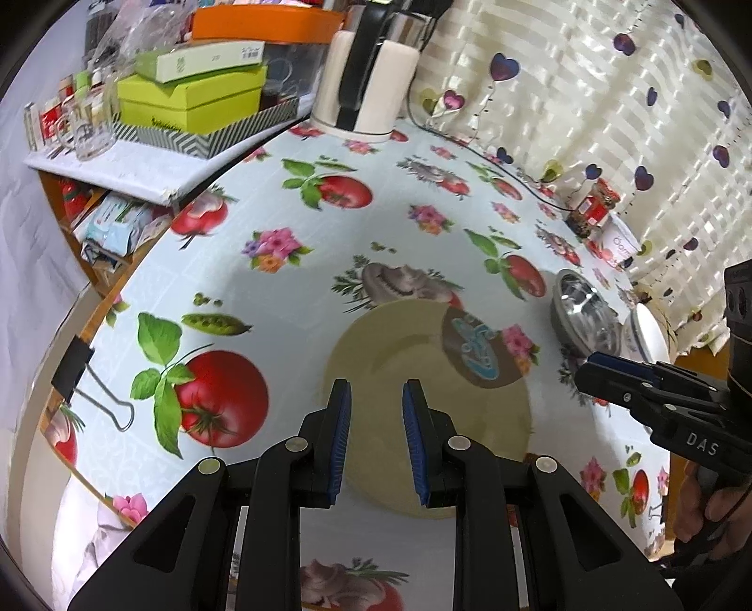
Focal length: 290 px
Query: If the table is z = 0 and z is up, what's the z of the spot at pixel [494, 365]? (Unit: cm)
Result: 3.0
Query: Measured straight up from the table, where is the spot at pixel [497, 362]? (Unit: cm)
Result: 3.1
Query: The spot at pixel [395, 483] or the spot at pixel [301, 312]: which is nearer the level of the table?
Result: spot at pixel [301, 312]
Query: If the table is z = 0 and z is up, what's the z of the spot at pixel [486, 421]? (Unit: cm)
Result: 2.3
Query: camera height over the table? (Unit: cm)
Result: 18.6
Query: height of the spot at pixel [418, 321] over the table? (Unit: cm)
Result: 2.9
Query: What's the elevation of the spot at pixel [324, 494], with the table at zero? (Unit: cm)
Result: 10.9
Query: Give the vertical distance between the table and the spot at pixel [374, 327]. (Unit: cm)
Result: 3.0
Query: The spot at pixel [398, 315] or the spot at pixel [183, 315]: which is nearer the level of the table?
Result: spot at pixel [183, 315]
